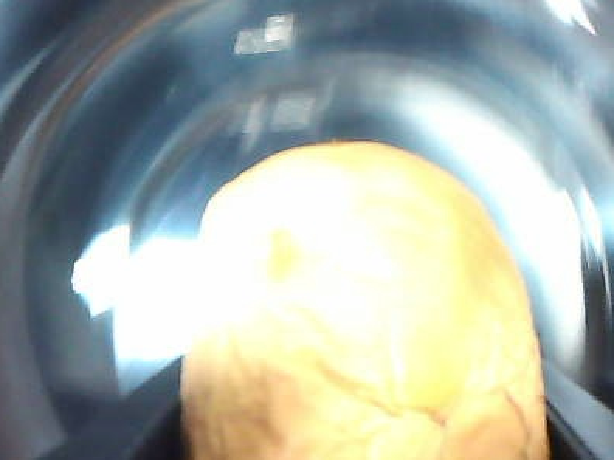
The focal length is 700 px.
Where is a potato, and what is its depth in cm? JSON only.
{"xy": [365, 367], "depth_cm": 8.3}
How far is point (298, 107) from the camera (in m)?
0.191
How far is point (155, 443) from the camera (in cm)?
9.1
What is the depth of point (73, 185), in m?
0.173
